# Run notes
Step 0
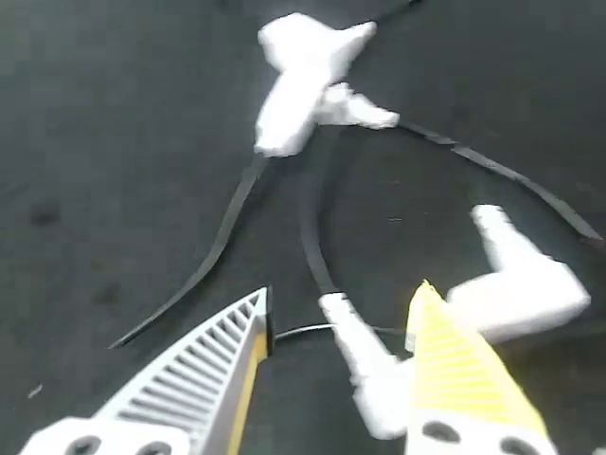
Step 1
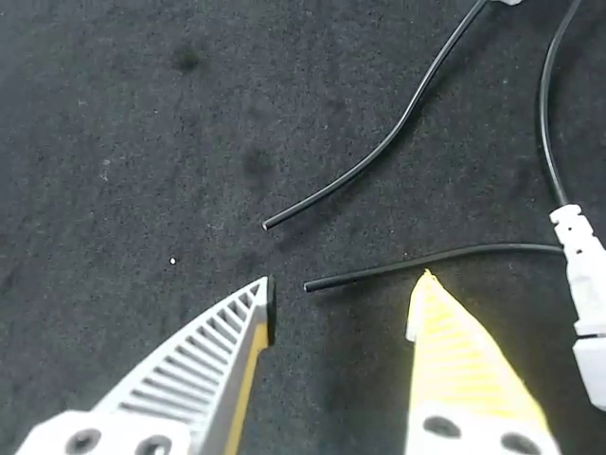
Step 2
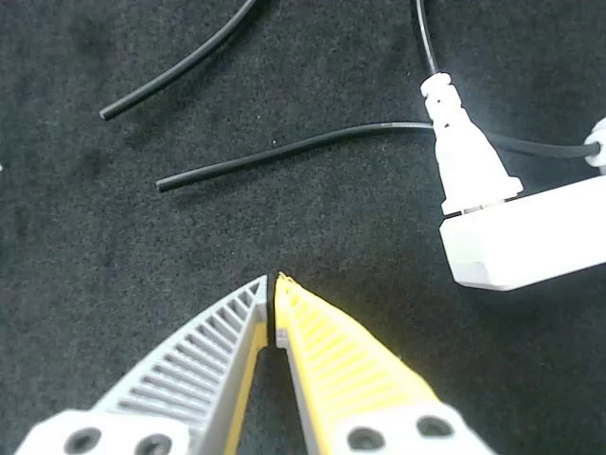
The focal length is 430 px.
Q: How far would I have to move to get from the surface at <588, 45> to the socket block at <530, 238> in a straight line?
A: Somewhere around 0.080m.
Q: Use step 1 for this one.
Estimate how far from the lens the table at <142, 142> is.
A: It's roughly 0.188m from the lens.
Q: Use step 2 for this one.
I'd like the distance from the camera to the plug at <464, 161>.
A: I'd estimate 0.118m.
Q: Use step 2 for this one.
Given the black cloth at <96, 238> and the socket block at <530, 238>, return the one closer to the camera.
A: The socket block is closer.
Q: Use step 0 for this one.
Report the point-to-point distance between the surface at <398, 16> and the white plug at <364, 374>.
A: My estimate is 0.245m.
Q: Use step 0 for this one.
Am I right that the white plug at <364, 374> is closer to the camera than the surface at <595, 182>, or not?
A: yes
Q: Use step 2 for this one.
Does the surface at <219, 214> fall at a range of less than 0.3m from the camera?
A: yes
